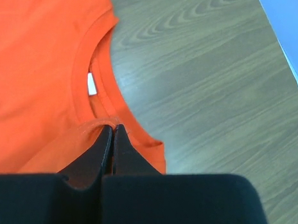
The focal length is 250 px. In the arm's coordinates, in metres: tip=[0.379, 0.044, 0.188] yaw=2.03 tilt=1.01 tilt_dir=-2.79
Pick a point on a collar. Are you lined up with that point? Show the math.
Collar: at (81, 80)
Spot straight below the gripper: (97, 131)
Gap right in the picture ≈ -0.020 m
Gap up in the picture ≈ 0.061 m
Picture right, in the arm's axes = (cos(yaw), sin(yaw)) = (cos(2.03), sin(2.03)) = (-0.443, 0.896)
Picture up, in the arm's axes = (-sin(yaw), cos(yaw)) = (-0.896, -0.443)
Move = gap right · picture right + gap up · picture up = -0.020 · (-0.443, 0.896) + 0.061 · (-0.896, -0.443) = (-0.046, -0.045) m
New position = tip + move = (0.379, 0.044) + (-0.046, -0.045) = (0.333, -0.001) m
Distance to move = √((-0.046)² + (-0.045)²) = 0.064 m
Lined up (within 0.02 m)? 0.064 ≥ 0.02, so no
